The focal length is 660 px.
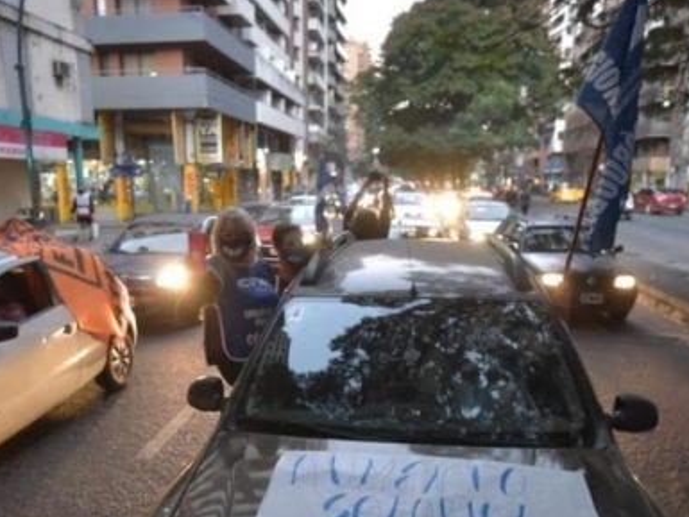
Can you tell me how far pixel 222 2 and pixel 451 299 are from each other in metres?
38.7

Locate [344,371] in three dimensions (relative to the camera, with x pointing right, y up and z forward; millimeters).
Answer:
(-1, -510, 2910)

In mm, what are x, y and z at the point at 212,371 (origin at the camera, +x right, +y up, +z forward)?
(-1490, -1280, 7284)

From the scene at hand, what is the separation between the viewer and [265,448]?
2524mm

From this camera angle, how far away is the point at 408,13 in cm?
5576

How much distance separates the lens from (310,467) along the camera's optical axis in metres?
2.36

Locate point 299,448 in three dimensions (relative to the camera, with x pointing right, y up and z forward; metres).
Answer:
(-0.18, -0.74, 2.50)

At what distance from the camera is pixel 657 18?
427 inches

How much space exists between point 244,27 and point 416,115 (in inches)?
600

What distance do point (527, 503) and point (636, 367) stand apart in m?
6.14

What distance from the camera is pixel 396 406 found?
107 inches

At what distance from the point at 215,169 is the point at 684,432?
35.2m

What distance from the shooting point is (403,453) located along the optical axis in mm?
2435

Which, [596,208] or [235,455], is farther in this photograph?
[596,208]

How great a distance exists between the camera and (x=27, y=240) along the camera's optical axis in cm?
788

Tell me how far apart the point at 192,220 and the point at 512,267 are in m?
8.04

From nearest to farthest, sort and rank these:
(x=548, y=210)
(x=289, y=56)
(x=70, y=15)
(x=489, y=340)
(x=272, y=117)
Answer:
(x=489, y=340) < (x=70, y=15) < (x=548, y=210) < (x=272, y=117) < (x=289, y=56)

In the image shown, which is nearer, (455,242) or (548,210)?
(455,242)

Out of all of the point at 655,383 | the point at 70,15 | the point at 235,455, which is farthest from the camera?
the point at 70,15

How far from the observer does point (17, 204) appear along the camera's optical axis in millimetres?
22300

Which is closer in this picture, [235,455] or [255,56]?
[235,455]

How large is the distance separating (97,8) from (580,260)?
33.0 metres

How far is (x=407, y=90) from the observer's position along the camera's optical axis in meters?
52.2
